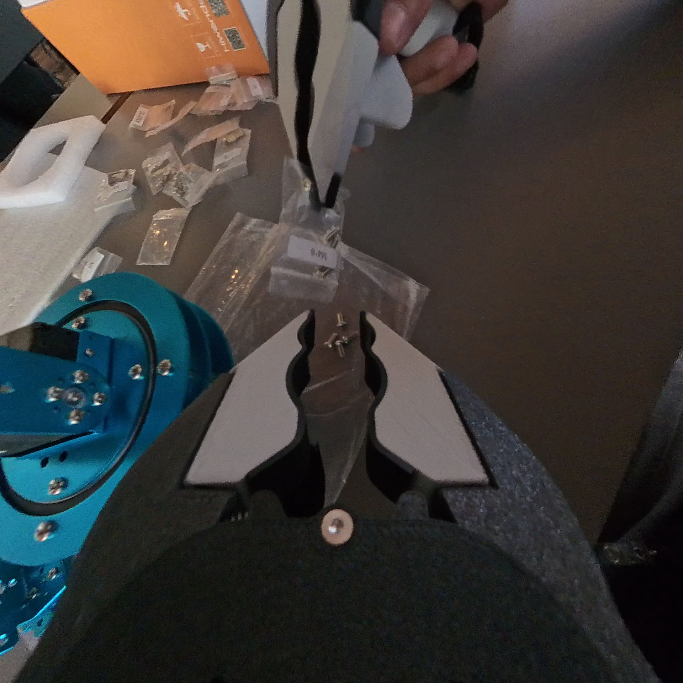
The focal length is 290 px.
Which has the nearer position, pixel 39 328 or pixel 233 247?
pixel 39 328

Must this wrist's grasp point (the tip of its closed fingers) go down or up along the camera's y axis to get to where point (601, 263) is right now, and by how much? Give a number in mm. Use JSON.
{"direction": "up", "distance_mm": 27}

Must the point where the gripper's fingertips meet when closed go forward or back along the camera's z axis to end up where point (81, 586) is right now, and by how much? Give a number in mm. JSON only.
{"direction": "back", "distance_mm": 105}

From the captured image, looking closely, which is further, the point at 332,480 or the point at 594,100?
the point at 594,100

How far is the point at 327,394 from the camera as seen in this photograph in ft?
0.557

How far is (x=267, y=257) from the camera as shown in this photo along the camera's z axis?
21.6 cm

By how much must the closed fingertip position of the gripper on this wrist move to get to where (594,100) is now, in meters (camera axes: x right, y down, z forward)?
(0.159, -0.138, 0.028)

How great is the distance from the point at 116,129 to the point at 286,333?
1.390 feet

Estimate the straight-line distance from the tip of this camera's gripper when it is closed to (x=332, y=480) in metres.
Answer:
0.089

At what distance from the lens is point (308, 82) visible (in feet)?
0.460

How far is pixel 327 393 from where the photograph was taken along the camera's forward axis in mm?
170

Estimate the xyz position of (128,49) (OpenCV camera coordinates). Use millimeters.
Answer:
(-231, -318, 312)

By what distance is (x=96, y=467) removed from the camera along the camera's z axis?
10.8cm

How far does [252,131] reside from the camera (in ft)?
0.885

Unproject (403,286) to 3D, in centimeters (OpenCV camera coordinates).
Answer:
(3.8, -3.4, 17.7)

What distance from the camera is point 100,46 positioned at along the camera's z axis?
0.318 m

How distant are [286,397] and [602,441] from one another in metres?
0.143

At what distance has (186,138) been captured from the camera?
297 millimetres

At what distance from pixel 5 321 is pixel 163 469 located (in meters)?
0.359

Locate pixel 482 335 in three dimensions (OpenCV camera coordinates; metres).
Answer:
(0.077, -0.003, 0.156)

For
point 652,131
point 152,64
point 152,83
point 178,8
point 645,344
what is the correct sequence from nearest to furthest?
point 645,344, point 652,131, point 178,8, point 152,64, point 152,83

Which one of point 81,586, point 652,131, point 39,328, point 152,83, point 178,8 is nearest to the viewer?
point 81,586

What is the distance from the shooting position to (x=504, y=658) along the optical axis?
38mm

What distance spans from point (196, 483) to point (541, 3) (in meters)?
0.375

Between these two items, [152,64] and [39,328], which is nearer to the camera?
[39,328]

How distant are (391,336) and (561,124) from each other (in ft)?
0.637
